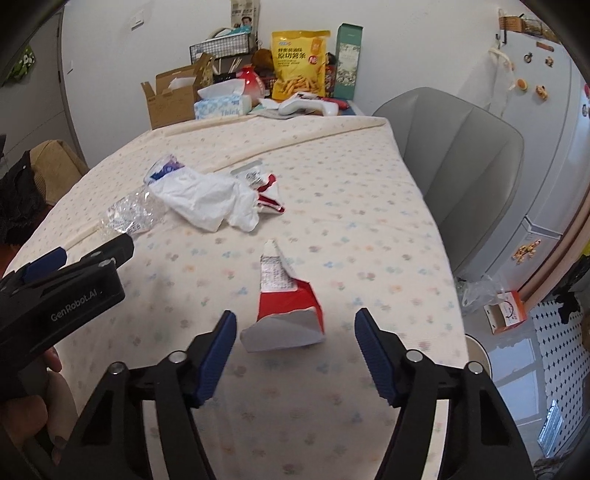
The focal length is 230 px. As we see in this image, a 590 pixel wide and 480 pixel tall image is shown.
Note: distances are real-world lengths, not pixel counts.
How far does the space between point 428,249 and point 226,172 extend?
10.83 inches

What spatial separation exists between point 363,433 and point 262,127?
0.511m

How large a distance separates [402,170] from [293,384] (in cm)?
34.4

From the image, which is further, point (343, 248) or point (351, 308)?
point (343, 248)

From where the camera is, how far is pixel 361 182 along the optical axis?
284 millimetres

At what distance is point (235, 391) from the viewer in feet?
0.399

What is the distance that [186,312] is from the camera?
0.157 metres

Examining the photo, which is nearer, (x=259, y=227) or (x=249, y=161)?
(x=259, y=227)

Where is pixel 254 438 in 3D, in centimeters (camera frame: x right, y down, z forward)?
(-2.4, 11.2, 10.1)

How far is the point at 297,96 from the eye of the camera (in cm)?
50.1

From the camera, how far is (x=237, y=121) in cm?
46.0

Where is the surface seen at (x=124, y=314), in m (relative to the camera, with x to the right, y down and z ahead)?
(-0.146, 0.053, 0.150)

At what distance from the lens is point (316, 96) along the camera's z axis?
52.8cm

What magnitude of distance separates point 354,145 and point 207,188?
1.001 ft

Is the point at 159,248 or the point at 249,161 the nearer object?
the point at 159,248

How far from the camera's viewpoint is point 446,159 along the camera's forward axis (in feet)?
1.524

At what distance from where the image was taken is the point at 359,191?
268mm

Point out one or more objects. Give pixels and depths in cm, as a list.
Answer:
- torn red carton (286,314): 12.3 cm
